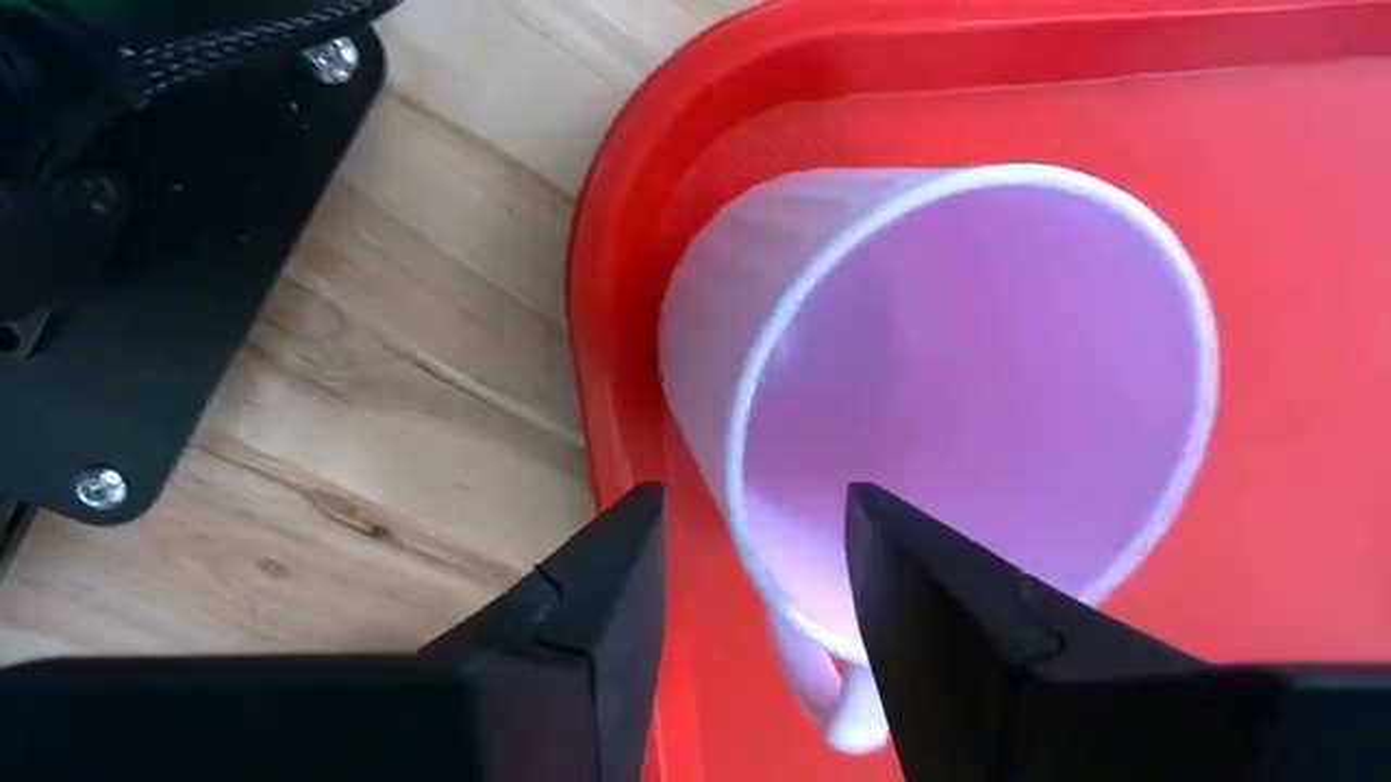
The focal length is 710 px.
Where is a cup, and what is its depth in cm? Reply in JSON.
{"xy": [940, 329], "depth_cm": 17.4}
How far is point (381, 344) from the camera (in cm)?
18.3
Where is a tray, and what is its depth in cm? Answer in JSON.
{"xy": [1209, 101], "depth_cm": 20.5}
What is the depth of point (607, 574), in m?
0.074
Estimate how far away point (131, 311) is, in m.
0.147
